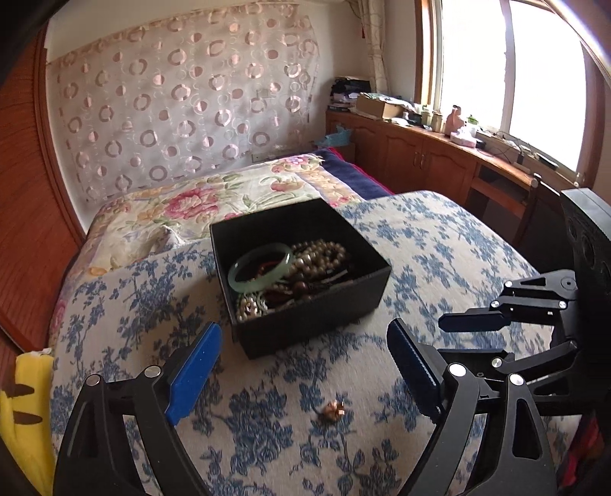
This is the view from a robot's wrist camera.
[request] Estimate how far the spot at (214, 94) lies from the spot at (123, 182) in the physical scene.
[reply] Roughly 1.051 metres.
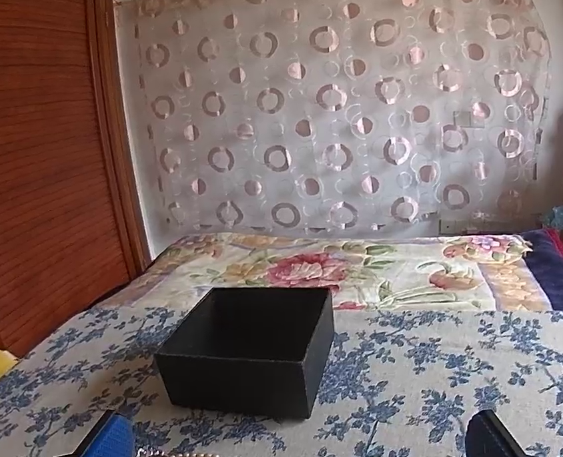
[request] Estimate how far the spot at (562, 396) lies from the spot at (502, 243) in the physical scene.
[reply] Roughly 1.230 metres.
